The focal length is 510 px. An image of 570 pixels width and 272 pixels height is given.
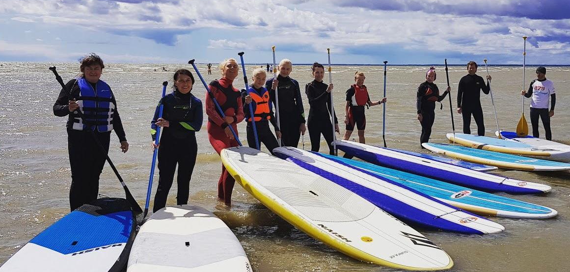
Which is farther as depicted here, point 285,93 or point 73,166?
point 285,93

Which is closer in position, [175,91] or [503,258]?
[503,258]

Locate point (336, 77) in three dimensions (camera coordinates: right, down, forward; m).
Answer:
(4.72, -5.28, 46.16)

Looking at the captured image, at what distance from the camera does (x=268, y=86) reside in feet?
23.5

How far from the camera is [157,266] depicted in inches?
146

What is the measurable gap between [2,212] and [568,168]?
729cm

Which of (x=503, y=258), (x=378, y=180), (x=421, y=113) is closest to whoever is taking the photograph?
(x=503, y=258)

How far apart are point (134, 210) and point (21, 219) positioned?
1346 millimetres

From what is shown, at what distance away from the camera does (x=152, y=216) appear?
4852mm

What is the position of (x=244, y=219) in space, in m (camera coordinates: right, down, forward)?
(-0.44, 0.92, 5.65)

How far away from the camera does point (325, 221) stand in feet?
15.2

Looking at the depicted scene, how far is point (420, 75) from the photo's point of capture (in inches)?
1973

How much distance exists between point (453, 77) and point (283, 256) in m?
47.3

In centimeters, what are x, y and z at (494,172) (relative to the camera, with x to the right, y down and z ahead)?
(325, 57, 763)

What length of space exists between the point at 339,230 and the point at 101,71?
2589 mm

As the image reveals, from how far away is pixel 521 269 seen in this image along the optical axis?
157 inches

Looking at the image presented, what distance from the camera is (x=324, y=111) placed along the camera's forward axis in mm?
7714

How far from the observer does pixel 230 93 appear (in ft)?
19.6

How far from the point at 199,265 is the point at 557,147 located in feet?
22.4

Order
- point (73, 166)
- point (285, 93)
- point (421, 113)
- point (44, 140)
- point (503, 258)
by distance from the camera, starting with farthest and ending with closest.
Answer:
point (44, 140), point (421, 113), point (285, 93), point (73, 166), point (503, 258)

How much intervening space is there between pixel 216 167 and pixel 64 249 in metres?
4.46

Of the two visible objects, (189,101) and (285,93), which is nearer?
(189,101)

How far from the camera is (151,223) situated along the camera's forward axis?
462cm
